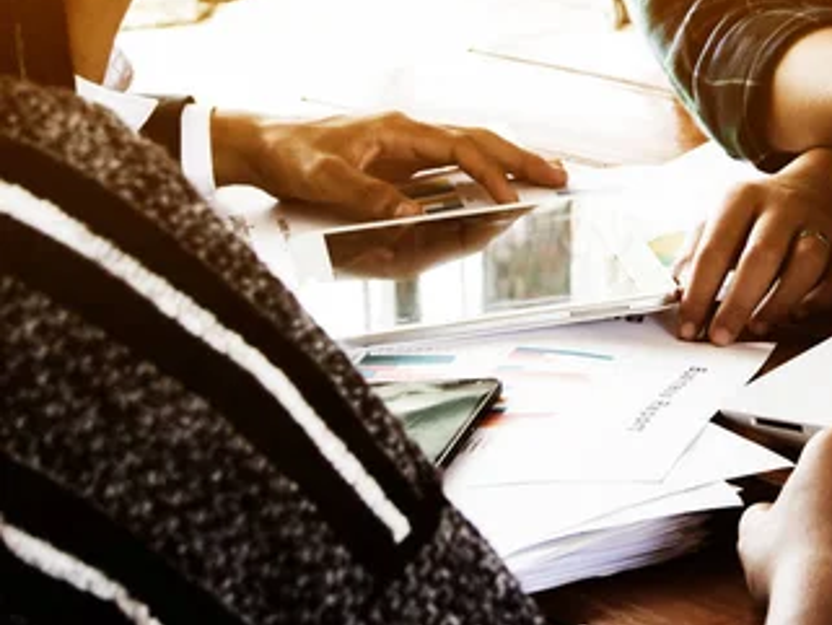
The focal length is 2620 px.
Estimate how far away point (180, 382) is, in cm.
85.3
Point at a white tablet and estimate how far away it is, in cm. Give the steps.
Pixel: (480, 271)
Edge pixels: (299, 283), (659, 260)
Span in pixels = sqrt((659 - 299)**2 + (283 - 260)**2) = 361 px
True span ~ 19.4 cm
Distance = focal length * true span / span in pixels = 2620 * 19.4 / 361 = 140.8 cm
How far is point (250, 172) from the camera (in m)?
1.59
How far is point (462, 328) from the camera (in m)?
1.34
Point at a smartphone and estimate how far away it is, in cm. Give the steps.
Pixel: (439, 411)
Edge pixels: (390, 411), (501, 395)
Span in pixels = sqrt((501 - 390)**2 + (411 - 395)**2) = 112 px
True span ~ 5.3 cm
Distance = focal length * true span / span in pixels = 2620 * 5.3 / 112 = 124.0 cm
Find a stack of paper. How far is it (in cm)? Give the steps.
Pixel: (594, 442)
Edge pixels: (366, 374), (786, 462)
Span in pixels = sqrt((786 - 366)**2 + (462 - 374)**2) = 429 px
True span ~ 19.6 cm
Distance = focal length * true span / span in pixels = 2620 * 19.6 / 429 = 119.7 cm
